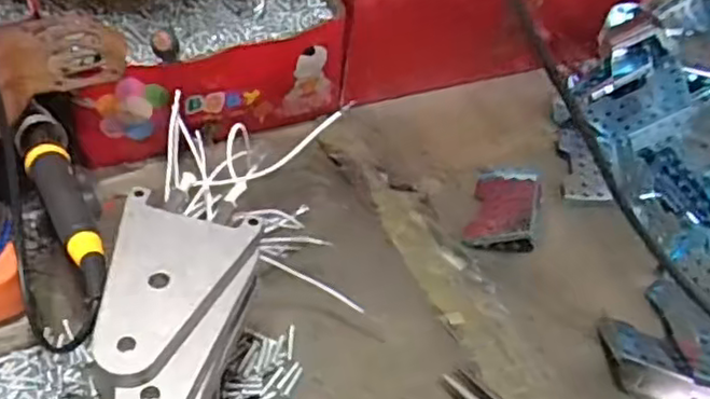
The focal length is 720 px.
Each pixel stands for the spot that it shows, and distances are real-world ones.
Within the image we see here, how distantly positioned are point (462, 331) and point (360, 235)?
0.095 m

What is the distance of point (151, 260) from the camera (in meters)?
0.327

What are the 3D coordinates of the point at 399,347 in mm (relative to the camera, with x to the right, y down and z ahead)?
(26, 90, 431)

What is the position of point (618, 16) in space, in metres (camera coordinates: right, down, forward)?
(0.220, -0.152, 0.645)

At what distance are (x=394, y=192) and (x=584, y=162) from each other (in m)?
0.153

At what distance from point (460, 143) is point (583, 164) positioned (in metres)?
0.094

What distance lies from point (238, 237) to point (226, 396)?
0.329ft

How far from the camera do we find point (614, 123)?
1.879 feet

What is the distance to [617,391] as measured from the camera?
1.410 feet

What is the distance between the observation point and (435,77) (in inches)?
23.30

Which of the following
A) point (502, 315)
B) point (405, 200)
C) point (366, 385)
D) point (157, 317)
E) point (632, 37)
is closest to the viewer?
point (157, 317)

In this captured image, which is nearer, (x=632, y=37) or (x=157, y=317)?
(x=157, y=317)

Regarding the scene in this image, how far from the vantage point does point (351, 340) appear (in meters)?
0.431

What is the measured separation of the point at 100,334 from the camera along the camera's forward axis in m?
0.297

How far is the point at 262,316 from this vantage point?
0.431 m

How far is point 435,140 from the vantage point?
0.582 metres

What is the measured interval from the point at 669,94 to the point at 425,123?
0.177m

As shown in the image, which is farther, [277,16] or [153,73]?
[277,16]

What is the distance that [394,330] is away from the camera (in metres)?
0.439

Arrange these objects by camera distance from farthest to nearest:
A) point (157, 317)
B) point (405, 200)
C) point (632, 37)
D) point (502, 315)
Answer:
point (632, 37), point (405, 200), point (502, 315), point (157, 317)

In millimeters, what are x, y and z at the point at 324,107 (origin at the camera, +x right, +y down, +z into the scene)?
(-25, -71, 572)

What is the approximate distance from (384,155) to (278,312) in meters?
0.171
